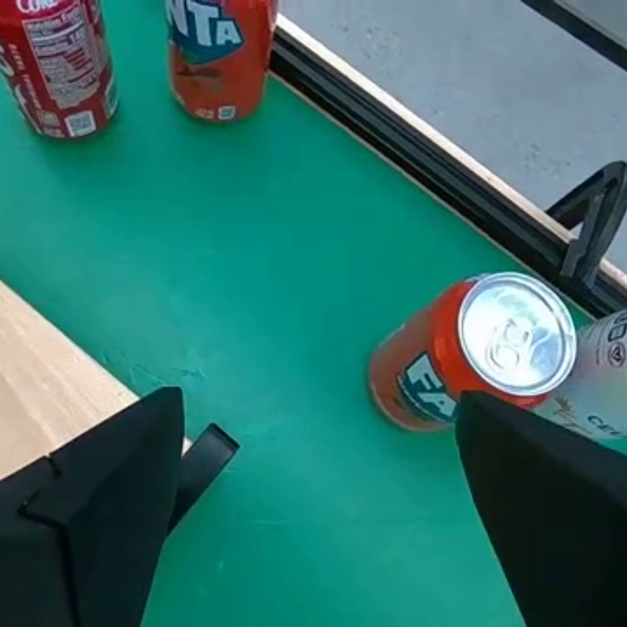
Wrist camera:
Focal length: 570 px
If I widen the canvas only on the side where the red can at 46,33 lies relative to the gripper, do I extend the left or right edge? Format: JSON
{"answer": "left"}

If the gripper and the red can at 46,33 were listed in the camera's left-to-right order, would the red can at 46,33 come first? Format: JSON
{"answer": "yes"}

